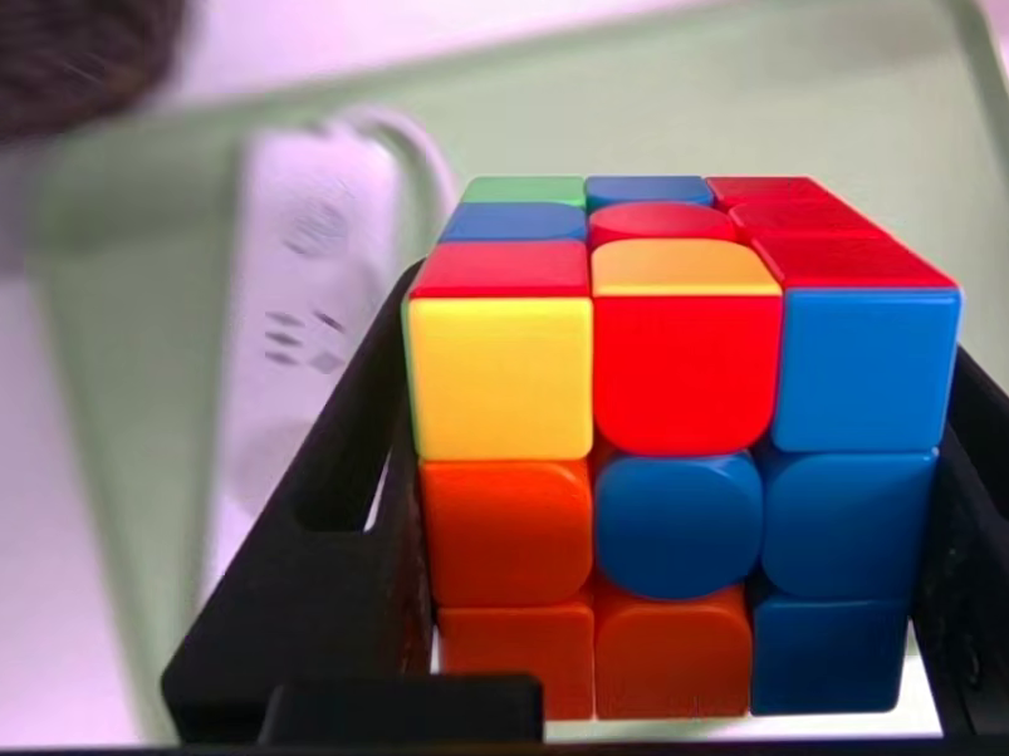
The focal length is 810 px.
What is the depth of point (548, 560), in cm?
9.6
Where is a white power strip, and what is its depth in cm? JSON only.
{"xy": [321, 176], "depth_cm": 27.5}
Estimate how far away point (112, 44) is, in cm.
20.6
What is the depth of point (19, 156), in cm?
29.4
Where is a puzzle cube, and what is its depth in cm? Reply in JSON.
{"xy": [679, 513], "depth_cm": 9.4}
